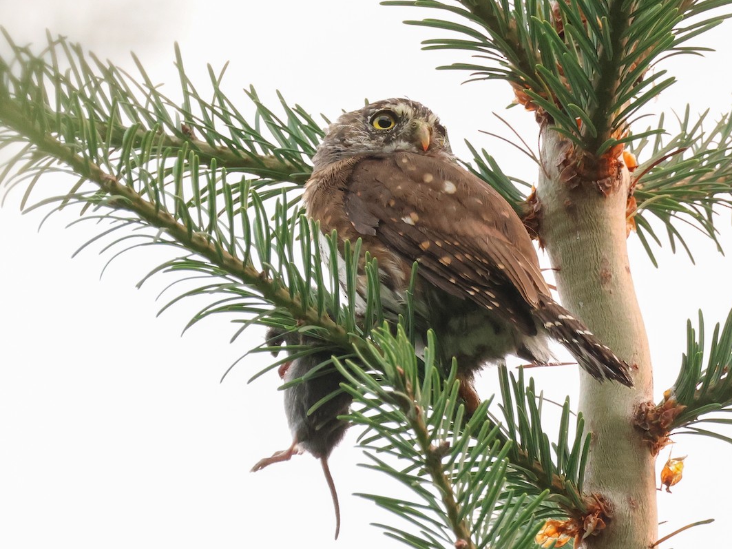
Measured point to point, the dead mouse seen at (304,399) and the perched owl seen at (445,240) are 9.7 centimetres apart.
In camera coordinates, the dead mouse seen at (304,399) has a depth of 47.5 centimetres.
The distance between the lens and the perched owl seen at (445,240) is 52.6 centimetres.
Of point (463,262) and point (394,131), the more remote from the camera is point (394,131).
Point (454,188) lies at roughly 55.3 centimetres from the camera.
